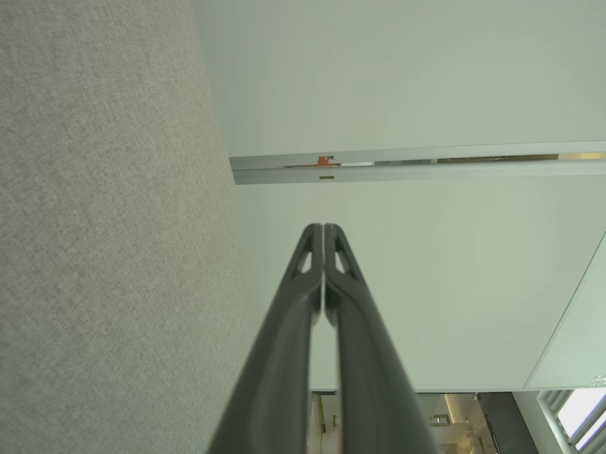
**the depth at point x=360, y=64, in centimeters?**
59.6 cm

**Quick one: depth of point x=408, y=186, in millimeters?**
737 mm

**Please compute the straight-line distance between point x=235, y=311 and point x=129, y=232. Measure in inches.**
8.9 in

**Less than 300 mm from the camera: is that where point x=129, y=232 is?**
yes

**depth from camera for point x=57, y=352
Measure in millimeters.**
160 mm

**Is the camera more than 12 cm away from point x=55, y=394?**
yes

